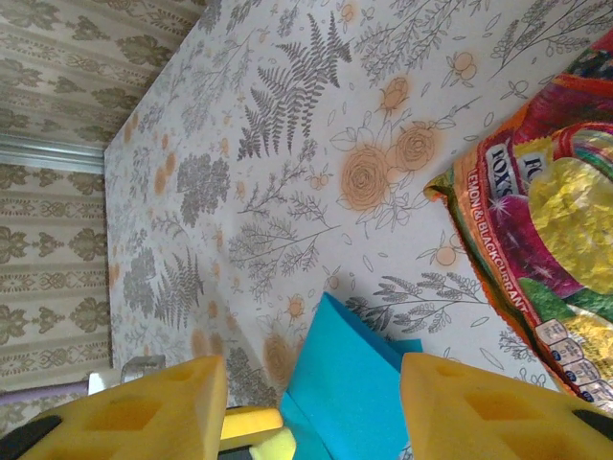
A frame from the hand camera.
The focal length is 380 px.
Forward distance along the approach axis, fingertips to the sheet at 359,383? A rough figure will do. About 101 millimeters
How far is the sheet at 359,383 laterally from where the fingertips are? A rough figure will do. 31 millimeters to the right
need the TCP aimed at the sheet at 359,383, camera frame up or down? Down
